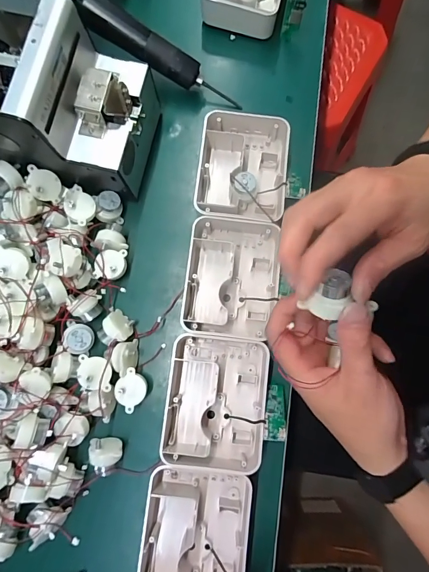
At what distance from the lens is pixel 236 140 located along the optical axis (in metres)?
0.42

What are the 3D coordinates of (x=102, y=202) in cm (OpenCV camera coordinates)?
(-12.4, -9.5, 40.4)

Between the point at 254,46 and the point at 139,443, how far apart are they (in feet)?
1.68

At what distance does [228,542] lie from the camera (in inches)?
14.54

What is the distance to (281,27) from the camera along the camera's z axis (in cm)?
44.5

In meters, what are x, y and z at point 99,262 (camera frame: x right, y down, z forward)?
(-0.123, -0.026, 0.394)

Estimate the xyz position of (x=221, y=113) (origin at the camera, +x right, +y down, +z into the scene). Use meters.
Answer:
(0.010, -0.199, 0.403)

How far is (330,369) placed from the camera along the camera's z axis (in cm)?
27.0

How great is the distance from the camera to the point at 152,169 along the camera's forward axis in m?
0.44

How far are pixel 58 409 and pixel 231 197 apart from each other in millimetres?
295

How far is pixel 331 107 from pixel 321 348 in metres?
0.61

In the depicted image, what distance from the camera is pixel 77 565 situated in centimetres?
37.7

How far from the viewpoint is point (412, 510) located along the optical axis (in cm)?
27.7

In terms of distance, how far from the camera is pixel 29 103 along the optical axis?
11.71 inches

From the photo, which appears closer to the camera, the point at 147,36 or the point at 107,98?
the point at 107,98

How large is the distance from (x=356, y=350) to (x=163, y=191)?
29.6 cm

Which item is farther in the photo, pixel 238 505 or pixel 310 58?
pixel 310 58

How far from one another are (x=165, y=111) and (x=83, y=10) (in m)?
0.13

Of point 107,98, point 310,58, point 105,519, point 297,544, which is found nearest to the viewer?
point 107,98

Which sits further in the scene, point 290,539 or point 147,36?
point 290,539

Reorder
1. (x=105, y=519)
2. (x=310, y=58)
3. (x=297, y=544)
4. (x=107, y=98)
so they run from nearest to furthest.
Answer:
(x=107, y=98)
(x=105, y=519)
(x=310, y=58)
(x=297, y=544)

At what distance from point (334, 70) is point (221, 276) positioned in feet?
1.94

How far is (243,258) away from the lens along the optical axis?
416mm
